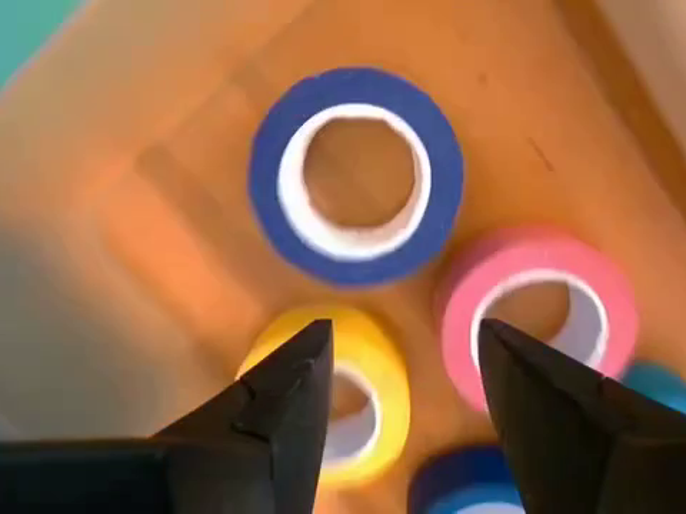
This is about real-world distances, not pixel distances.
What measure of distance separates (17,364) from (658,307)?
240 millimetres

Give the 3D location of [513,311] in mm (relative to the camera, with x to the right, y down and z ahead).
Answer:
(61, 20, 162)

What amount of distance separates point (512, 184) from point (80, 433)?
0.193 m

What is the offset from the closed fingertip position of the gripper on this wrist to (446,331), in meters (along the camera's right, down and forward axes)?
(0.015, 0.004, 0.031)

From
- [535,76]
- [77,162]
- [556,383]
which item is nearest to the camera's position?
[556,383]

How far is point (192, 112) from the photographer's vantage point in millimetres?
150

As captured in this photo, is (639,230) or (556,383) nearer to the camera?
(556,383)

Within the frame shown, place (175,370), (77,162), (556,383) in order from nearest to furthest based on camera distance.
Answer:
(556,383) < (77,162) < (175,370)

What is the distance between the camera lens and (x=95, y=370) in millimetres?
183

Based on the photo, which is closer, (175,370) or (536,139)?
(536,139)

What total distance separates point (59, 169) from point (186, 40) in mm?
62

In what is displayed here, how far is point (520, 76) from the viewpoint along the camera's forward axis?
5.42 inches

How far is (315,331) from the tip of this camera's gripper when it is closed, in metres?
0.025

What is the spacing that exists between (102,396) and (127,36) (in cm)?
13.3

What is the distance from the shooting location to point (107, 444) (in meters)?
0.037

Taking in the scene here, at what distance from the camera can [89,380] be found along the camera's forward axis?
7.27 inches

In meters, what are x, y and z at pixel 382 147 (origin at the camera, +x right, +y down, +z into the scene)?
(0.013, -0.035, 0.149)

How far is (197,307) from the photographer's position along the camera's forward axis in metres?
0.172

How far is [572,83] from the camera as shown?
0.447ft

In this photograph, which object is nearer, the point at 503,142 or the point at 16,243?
the point at 503,142

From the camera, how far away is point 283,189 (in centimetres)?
13.1

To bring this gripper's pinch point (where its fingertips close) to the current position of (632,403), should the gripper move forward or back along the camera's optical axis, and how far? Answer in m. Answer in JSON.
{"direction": "back", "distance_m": 0.045}

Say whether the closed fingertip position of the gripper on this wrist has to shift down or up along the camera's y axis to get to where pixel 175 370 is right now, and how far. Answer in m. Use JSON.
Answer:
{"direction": "down", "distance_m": 0.025}

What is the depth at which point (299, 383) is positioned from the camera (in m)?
0.074

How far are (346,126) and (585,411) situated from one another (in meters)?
0.111

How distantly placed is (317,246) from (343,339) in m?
0.032

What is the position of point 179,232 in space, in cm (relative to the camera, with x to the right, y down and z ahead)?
(-5.6, -0.9, 16.3)
